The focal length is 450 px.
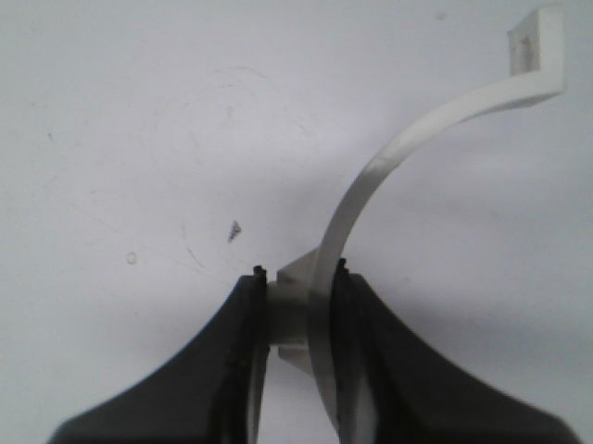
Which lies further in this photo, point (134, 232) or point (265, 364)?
point (134, 232)

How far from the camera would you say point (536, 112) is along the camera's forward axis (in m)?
0.212

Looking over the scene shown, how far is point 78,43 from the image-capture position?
0.225 meters

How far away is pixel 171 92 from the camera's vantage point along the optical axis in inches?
8.73

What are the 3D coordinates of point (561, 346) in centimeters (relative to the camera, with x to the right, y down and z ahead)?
(12.1, 6.6, 21.0)

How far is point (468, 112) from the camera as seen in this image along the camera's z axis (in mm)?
116

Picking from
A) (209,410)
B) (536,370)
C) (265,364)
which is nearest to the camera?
(209,410)

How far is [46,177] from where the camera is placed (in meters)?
0.224

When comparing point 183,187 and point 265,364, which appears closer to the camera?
point 265,364

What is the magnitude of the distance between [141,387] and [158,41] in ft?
0.626

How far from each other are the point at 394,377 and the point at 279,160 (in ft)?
0.511

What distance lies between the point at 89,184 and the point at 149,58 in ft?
0.223

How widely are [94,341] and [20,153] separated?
0.099m

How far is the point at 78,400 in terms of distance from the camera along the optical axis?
220 mm

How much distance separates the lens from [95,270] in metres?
0.221

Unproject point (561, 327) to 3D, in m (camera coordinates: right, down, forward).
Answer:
(0.121, 0.058, 0.210)

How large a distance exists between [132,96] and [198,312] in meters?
0.109

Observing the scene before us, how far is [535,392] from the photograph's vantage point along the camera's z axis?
0.210 meters

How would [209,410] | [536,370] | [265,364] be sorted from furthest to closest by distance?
1. [536,370]
2. [265,364]
3. [209,410]

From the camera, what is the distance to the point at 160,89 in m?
0.222

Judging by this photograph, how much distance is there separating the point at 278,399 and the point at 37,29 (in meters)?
0.215

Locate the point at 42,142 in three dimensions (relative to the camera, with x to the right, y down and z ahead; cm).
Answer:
(-12.5, -2.9, 22.5)

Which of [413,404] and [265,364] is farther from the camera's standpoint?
[265,364]
